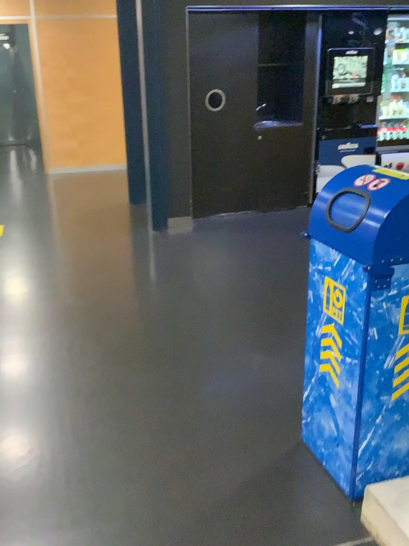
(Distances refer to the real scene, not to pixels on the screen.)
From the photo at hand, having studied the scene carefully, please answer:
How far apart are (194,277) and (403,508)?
96.4 inches

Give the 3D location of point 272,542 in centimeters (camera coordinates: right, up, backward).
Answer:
(21, -84, -180)

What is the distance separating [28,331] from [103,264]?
3.76 feet

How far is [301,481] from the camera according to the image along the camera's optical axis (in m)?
2.08

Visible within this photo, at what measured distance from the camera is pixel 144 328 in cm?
328

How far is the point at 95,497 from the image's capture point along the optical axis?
78.7 inches

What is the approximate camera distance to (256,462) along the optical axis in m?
2.19

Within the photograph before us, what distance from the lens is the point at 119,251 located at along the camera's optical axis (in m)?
4.60

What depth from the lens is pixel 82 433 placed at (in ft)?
7.73

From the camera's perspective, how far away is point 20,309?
3535mm

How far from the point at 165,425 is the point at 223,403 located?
301mm

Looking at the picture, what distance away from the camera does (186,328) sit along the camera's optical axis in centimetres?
327

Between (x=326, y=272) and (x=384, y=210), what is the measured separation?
0.95 ft

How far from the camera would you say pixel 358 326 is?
183cm

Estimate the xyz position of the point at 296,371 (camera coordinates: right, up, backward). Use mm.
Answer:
(448, -480, -2812)

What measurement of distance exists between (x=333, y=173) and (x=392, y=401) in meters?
0.78

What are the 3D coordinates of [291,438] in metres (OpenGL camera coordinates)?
(0.35, -0.67, -2.34)

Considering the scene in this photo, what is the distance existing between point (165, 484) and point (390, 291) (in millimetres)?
1047
